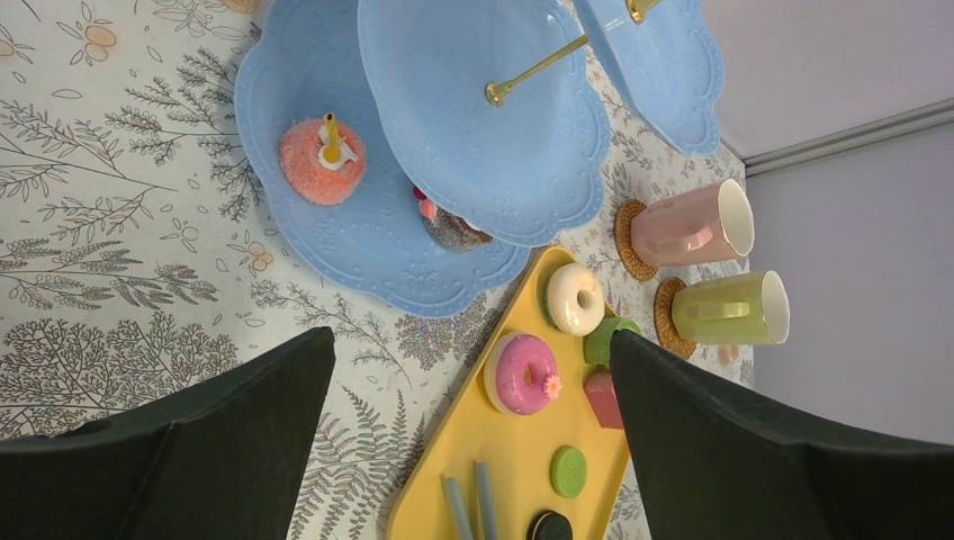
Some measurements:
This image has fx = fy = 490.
Please determine the vector pointing from the gripper's fingertips to the green cookie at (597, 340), with components in mm along the camera axes (x right, y down, z forward). (118, 45, 325)
How is the pink doughnut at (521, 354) positioned relative to the camera? Give its x, y, z in mm, where the axes are x right, y down, z forward. (34, 64, 389)
